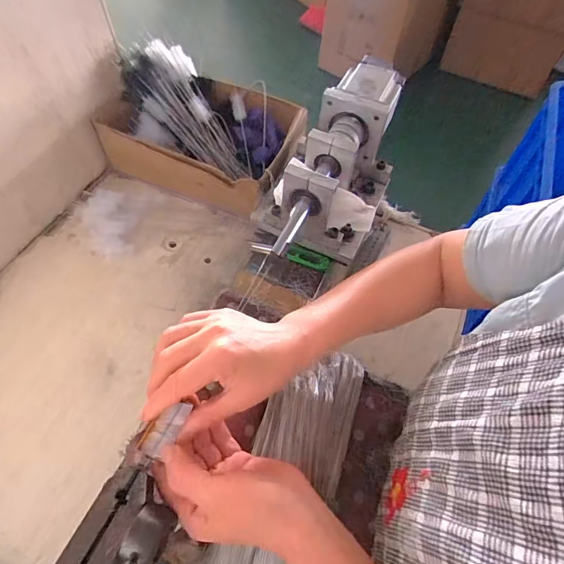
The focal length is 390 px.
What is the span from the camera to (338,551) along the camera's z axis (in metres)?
0.268

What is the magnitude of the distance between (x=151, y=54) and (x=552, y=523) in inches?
27.97

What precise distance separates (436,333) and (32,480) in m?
0.503

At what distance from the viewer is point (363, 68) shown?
53.6 cm

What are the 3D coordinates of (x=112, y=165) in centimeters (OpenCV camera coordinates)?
(-28.0, -19.3, 65.3)

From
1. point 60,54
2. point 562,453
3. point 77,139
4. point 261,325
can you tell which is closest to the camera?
point 562,453

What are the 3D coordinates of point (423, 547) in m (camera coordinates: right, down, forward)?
(0.091, 0.170, 0.252)

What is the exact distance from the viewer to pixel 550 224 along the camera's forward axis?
28.7cm

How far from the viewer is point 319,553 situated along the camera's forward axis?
10.27 inches

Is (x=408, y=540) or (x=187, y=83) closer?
(x=408, y=540)

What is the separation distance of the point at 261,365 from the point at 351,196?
0.288 m

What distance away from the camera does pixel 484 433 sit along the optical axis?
0.809ft

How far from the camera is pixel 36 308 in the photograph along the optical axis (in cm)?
51.6

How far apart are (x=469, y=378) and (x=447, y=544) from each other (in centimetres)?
10.9

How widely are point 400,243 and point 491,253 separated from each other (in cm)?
30.9

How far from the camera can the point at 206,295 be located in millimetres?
557

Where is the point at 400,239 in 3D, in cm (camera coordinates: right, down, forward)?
(18.9, -6.7, 62.8)

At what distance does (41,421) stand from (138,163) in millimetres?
386

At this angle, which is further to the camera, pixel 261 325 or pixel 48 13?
pixel 48 13

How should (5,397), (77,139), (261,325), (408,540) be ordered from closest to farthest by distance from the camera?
(408,540) → (261,325) → (5,397) → (77,139)

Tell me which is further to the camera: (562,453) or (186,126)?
(186,126)

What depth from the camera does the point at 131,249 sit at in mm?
584

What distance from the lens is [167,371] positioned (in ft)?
0.986
